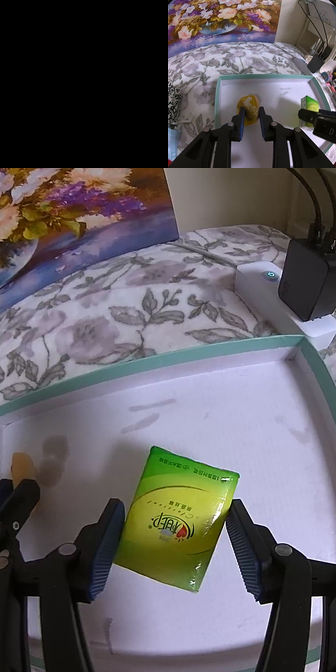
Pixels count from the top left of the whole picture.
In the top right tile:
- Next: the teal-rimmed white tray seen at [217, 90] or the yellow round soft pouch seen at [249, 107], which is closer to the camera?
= yellow round soft pouch
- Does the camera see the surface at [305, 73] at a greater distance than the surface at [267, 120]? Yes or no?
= Yes.
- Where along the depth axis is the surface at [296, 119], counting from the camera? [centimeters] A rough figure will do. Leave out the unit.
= 15
